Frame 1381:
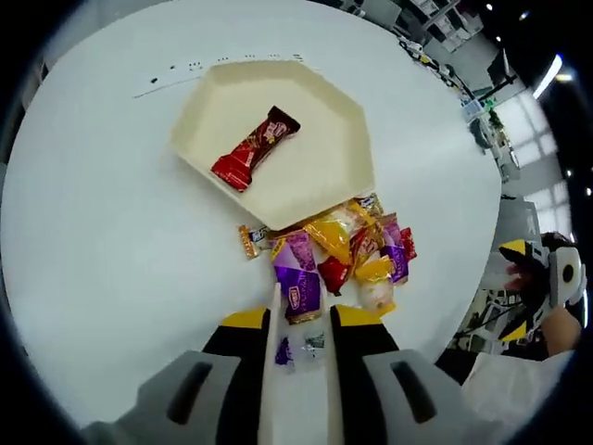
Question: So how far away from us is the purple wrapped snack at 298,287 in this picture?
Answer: The purple wrapped snack at 298,287 appears at a camera distance of 15.2 centimeters.

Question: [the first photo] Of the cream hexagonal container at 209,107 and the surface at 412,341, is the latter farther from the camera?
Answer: Yes

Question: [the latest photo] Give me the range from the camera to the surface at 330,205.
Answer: Relative to the camera, the surface at 330,205 sits at a depth of 16.3 centimeters.

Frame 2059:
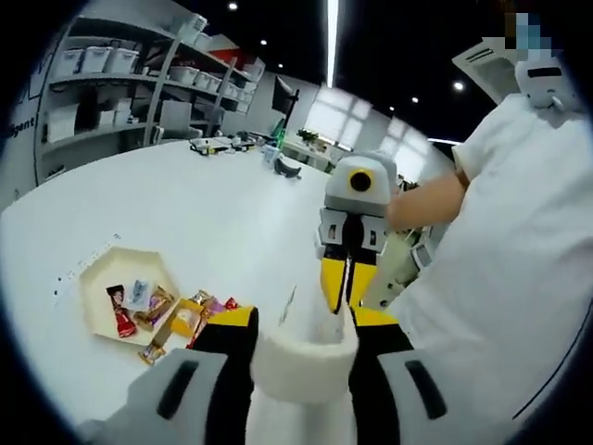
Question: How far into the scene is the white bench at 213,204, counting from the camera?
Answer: The white bench at 213,204 appears at a camera distance of 60.8 centimeters.

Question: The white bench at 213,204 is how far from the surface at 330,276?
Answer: The direct distance between the surface at 330,276 and the white bench at 213,204 works out to 55.8 centimeters.

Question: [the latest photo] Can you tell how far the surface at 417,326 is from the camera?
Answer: Looking through the camera, the surface at 417,326 is about 17.9 centimeters away.

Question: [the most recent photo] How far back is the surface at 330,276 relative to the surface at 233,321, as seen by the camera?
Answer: The difference in camera distance, the surface at 330,276 minus the surface at 233,321, is 7.5 centimeters.

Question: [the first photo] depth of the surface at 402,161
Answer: Relative to the camera, the surface at 402,161 sits at a depth of 26.8 centimeters.

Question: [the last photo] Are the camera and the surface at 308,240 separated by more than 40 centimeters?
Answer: Yes

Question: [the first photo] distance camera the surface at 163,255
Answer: From the lens, the surface at 163,255 is about 13.3 centimeters away.

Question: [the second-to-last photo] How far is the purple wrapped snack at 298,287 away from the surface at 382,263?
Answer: The estimated distance from the surface at 382,263 to the purple wrapped snack at 298,287 is 9.9 centimeters.

